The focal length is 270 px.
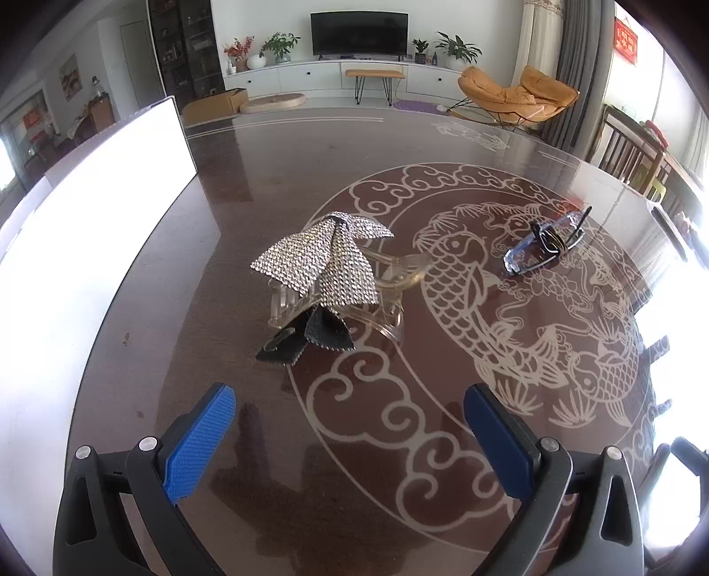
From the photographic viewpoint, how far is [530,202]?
0.20 metres

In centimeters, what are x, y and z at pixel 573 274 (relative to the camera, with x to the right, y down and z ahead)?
(17.2, -2.5, 15.5)

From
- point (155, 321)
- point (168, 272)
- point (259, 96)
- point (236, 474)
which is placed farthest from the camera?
point (259, 96)

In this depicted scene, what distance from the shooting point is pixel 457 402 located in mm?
113

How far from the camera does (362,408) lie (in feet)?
0.37

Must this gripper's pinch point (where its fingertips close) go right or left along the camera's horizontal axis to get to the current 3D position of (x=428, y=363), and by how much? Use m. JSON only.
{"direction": "right", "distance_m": 0.039}

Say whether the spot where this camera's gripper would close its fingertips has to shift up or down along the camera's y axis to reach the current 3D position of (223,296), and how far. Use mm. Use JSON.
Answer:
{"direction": "up", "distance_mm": 41}

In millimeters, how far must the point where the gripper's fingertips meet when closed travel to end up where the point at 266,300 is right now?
61

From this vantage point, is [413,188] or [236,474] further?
[413,188]

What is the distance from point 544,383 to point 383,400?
8.9cm

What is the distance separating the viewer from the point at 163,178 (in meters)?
0.19

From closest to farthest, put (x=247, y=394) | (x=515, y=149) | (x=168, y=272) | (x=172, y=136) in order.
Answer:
(x=247, y=394) → (x=168, y=272) → (x=172, y=136) → (x=515, y=149)

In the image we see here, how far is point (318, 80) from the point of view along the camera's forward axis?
1.93 metres

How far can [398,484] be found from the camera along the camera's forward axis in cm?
9.5

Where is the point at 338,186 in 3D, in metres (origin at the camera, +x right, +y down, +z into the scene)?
(-0.007, -0.098, 0.207)

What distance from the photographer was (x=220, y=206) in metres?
0.20

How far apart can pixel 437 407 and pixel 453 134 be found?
341mm

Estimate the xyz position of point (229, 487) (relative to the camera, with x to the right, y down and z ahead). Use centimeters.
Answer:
(-5.2, 7.9, 9.3)

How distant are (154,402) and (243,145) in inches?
11.62

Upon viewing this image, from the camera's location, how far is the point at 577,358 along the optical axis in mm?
119

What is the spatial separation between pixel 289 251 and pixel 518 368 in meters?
0.12

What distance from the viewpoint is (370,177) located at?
8.45 inches

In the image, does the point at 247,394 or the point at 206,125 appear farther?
the point at 206,125

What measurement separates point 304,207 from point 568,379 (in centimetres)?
21.0

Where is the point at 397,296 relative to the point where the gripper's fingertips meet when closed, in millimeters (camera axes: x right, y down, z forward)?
(27, -41, 13)

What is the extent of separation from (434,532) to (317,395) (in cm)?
8.3

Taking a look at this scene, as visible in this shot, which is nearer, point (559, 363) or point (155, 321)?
point (559, 363)
